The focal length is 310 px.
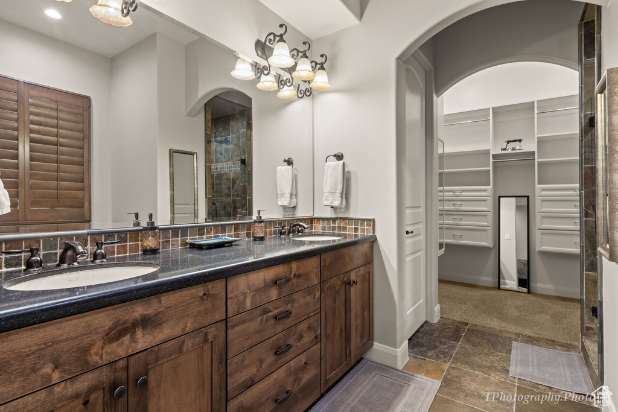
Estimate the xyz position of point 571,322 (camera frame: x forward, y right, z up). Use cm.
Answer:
(288, 243, -108)

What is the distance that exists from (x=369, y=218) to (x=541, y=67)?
3.22 meters

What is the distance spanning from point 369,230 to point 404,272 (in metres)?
0.41

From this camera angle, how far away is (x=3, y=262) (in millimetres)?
1113

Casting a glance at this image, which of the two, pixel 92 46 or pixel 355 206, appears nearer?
pixel 92 46

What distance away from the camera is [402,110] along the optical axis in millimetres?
2258

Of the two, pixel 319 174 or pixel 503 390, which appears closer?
pixel 503 390

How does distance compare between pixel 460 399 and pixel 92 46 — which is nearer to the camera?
pixel 92 46

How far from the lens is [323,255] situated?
1.74 m

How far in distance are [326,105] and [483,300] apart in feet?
9.19

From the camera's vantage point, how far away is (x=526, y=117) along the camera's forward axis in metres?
3.86

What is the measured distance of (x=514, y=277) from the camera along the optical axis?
384cm

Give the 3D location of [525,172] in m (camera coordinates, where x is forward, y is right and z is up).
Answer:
(3.86, 2.68, 0.41)

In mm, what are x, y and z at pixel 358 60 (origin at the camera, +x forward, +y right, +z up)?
(2371, 380, 1114)

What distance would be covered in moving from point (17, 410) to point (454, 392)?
6.75 ft

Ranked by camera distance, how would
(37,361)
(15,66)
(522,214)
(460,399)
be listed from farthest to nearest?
(522,214)
(460,399)
(15,66)
(37,361)

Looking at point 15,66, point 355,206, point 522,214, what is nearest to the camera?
point 15,66

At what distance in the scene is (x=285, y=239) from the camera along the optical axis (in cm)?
212

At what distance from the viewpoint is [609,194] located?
47.2 inches

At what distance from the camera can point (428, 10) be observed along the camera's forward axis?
6.79ft

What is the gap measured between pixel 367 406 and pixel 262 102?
82.0 inches

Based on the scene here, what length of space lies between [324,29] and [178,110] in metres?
1.43

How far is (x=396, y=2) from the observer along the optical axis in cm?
221
